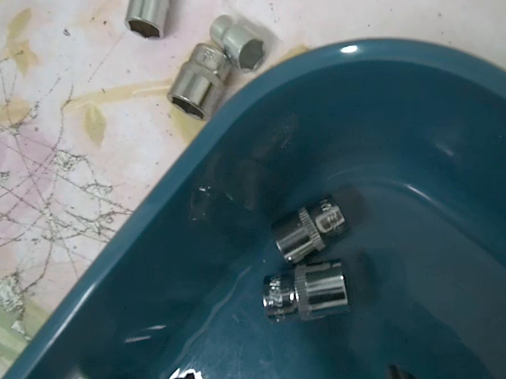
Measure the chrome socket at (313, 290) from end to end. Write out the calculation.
Actual size ≈ 3.0 cm
Edges: (263, 299), (346, 285)
Size in pixels = √((346 - 263)² + (299 - 285)²) = 84 px
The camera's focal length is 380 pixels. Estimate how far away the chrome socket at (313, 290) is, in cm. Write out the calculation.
Distance = focal length × actual size / size in pixels = 380 × 3.0 / 84 = 13.6 cm
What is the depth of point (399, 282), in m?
0.138
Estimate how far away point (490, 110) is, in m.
0.086
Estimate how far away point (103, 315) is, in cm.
10.4
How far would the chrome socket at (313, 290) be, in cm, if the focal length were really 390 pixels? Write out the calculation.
Distance = focal length × actual size / size in pixels = 390 × 3.0 / 84 = 13.9 cm
